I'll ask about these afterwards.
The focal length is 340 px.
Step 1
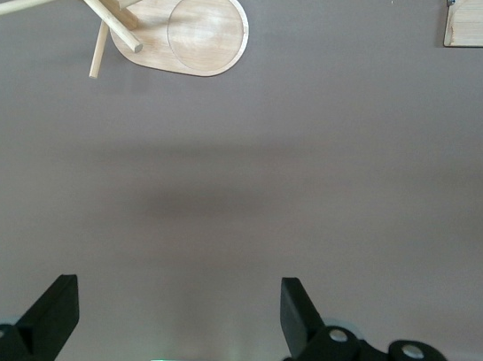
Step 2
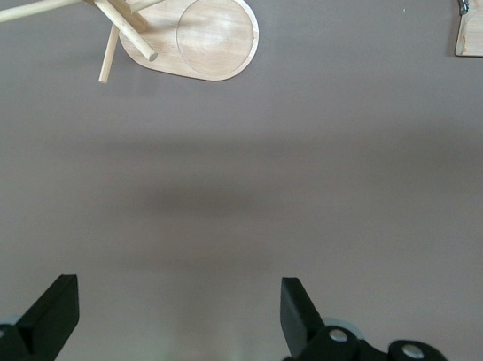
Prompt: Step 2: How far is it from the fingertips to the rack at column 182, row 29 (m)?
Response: 0.441

